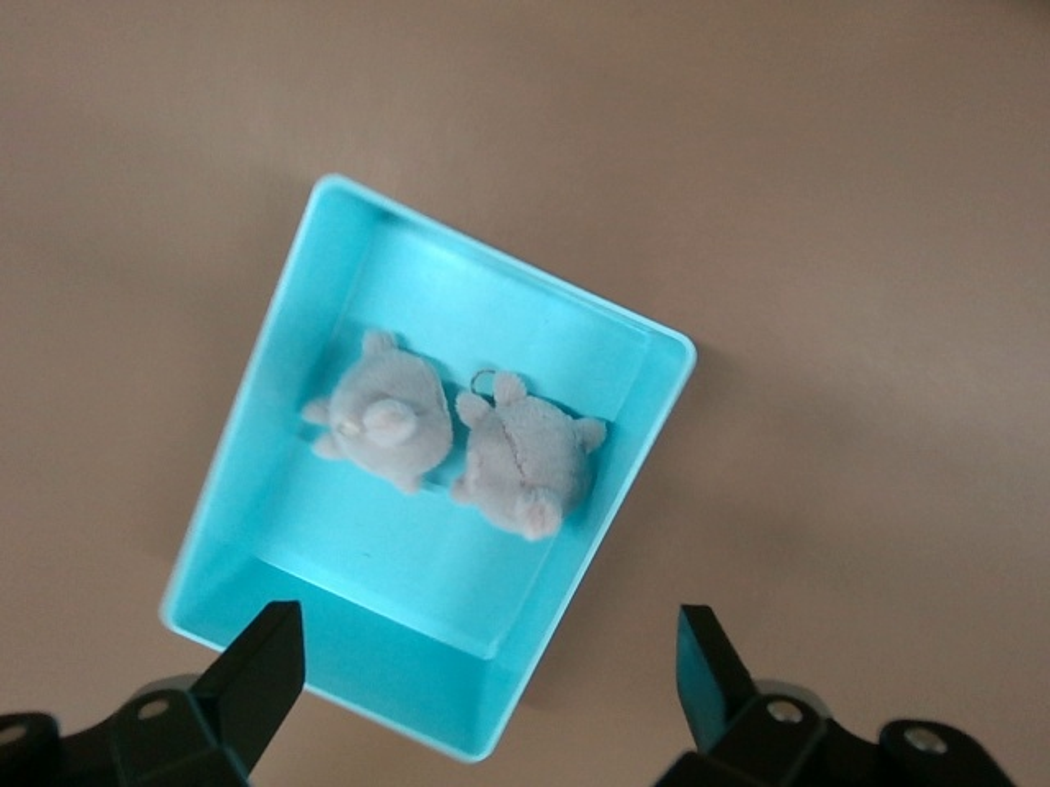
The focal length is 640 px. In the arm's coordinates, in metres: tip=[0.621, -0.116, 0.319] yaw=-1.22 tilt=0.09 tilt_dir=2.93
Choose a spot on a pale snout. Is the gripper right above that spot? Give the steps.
Pale snout: pixel (381, 427)
Where the gripper would land: (534, 427)
Error right in the image ≈ -0.095 m
Error up in the image ≈ 0.007 m
Image right, in the arm's axes = (cos(yaw), sin(yaw)) = (cos(-1.22), sin(-1.22)) = (0.344, -0.939)
Image up, in the arm's axes = (-sin(yaw), cos(yaw)) = (0.939, 0.344)
Move = error right × image right + error up × image up = -0.095 × (0.344, -0.939) + 0.007 × (0.939, 0.344) = (-0.026, 0.092) m
Target = tip + move = (0.621, -0.116) + (-0.026, 0.092) = (0.595, -0.024) m
Distance to move = √((-0.026)² + 0.092²) = 0.096 m
Lined up (within 0.02 m)? 0.096 ≥ 0.02, so no
